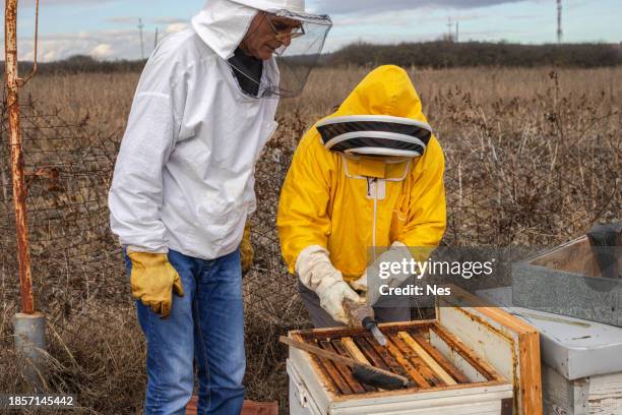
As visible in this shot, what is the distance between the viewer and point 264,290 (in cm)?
395

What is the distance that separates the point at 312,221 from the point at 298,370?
26.0 inches

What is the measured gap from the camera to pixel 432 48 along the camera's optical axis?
30.8 metres

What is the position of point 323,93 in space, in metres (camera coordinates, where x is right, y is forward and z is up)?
(0.27, 13.82, 2.45)

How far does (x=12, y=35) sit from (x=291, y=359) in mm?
1875

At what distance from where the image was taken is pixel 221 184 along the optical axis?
2211 mm

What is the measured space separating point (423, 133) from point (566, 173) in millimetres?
3427

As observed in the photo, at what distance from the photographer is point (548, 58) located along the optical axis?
1169 inches

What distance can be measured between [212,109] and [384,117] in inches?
23.5

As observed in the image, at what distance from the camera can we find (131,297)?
13.0 ft

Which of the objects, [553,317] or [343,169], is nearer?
[553,317]

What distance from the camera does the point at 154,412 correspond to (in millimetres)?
2266

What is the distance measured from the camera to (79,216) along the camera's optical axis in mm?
4855

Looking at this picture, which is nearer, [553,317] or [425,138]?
[553,317]

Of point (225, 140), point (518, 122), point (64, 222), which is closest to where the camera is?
point (225, 140)

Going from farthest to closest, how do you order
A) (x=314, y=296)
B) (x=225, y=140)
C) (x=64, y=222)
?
(x=64, y=222) > (x=314, y=296) > (x=225, y=140)

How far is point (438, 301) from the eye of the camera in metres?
2.08

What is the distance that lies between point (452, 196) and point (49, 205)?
3353 millimetres

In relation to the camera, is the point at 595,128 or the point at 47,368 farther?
the point at 595,128

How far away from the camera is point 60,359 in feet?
11.0

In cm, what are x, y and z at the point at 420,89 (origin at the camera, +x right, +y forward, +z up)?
(223, 1315, 242)

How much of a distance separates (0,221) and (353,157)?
2.92 m

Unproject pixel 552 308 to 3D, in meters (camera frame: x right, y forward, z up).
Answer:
(0.69, 1.84, -0.29)
